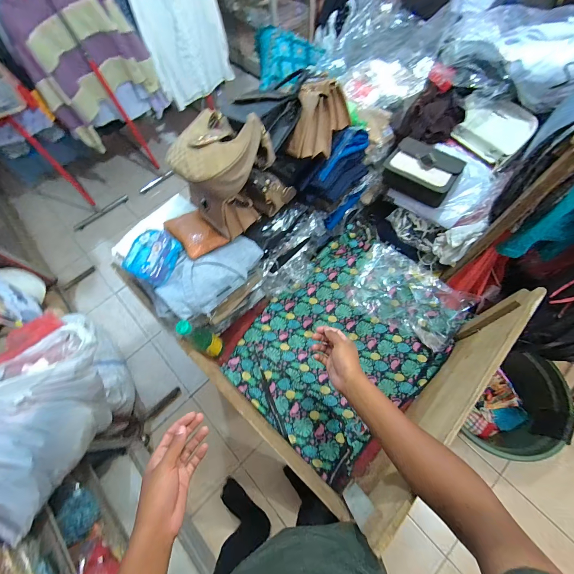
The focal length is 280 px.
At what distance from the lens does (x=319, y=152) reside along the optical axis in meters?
0.685

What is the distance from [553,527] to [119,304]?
236.5cm

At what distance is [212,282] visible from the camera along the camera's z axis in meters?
0.683

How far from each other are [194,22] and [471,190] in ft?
6.078

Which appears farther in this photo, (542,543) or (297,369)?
(542,543)

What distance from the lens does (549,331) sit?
2.725ft

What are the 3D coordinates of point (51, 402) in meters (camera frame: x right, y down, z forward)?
(-0.596, 0.294, 0.704)

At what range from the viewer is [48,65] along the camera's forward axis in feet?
4.351

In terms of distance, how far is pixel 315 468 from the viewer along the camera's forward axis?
0.708 metres

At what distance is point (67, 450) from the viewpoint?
0.733m

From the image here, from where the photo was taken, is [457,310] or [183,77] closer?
[457,310]

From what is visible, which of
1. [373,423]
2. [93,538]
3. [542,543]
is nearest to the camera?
[373,423]

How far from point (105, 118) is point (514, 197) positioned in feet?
6.542

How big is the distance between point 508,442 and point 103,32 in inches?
107.93

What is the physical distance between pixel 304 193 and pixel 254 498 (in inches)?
50.94

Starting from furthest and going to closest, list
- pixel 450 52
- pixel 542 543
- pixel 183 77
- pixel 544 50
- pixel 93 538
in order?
pixel 183 77 → pixel 542 543 → pixel 93 538 → pixel 450 52 → pixel 544 50

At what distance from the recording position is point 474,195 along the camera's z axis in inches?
30.46

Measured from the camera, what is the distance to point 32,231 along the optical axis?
1.848 m

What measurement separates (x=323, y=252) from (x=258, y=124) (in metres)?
0.444

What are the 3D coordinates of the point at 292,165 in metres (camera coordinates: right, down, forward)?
(0.014, -0.319, 0.728)

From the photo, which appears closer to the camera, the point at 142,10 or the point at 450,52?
the point at 450,52

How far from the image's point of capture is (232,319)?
84.2 centimetres

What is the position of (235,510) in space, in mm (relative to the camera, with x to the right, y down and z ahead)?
(-214, 936, 1162)
